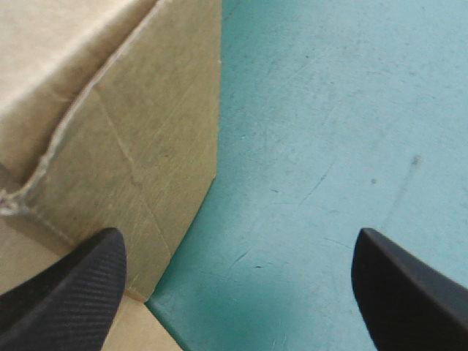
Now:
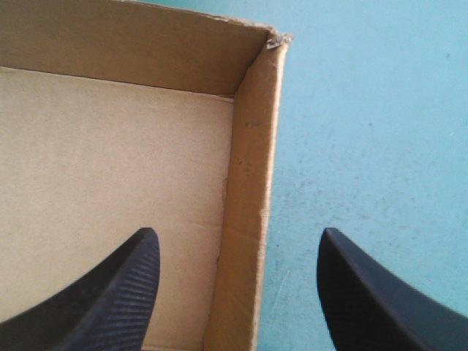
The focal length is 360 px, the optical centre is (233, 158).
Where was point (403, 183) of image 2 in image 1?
[450, 55]
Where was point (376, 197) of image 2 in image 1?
[425, 61]
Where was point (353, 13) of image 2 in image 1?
out of view
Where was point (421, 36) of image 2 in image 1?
out of view
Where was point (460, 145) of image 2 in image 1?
out of view
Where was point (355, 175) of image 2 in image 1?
[408, 42]
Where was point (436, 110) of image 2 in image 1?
out of view
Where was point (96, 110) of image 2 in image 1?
out of view
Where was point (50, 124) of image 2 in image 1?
out of view
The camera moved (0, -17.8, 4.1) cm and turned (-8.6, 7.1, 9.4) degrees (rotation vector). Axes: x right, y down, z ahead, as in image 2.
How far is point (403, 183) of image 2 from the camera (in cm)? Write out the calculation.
In image 1: (450, 55)
Lens distortion: small
Corrected for the turn = (450, 55) rotated by (8.6, -7.1, -9.4) degrees = (381, -29)
Parallax in y = -29 − 183 = -212 px
Pixels from centre = -29 − 158 = -187 px
Depth = (focal length × move down − pixels from centre × move ahead) / parallax = (360 × (-17.8) − (-187) × 4.1) / (-212) = (-6408 − (-766.7)) / (-212) = -5641.3 / (-212) = 26.6 cm
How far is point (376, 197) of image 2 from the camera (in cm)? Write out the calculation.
In image 1: (425, 61)
Lens distortion: small
Corrected for the turn = (425, 61) rotated by (8.6, -7.1, -9.4) degrees = (358, -20)
Parallax in y = -20 − 197 = -217 px
Pixels from centre = -20 − 158 = -178 px
Depth = (focal length × move down − pixels from centre × move ahead) / parallax = (360 × (-17.8) − (-178) × 4.1) / (-217) = (-6408 − (-729.8)) / (-217) = -5678.2 / (-217) = 26.2 cm
